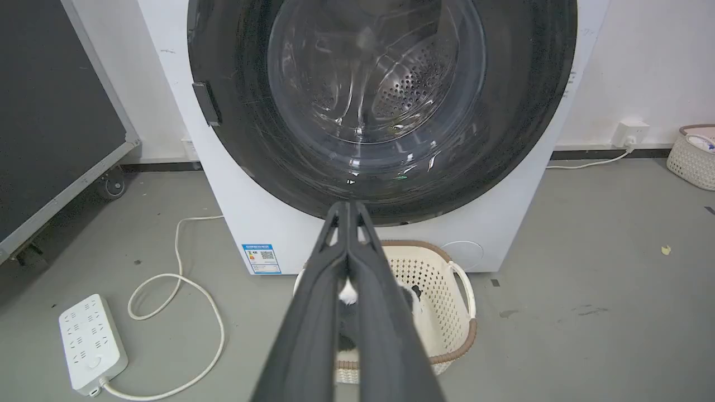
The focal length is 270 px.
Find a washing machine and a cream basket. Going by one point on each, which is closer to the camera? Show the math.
Washing machine: at (383, 102), depth ≈ 44.2 cm
Cream basket: at (423, 266), depth ≈ 58.3 cm
Compare the depths: 44.2 < 58.3
Answer: washing machine
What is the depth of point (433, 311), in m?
0.571
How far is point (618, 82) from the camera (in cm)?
87.4
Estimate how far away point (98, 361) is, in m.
0.529
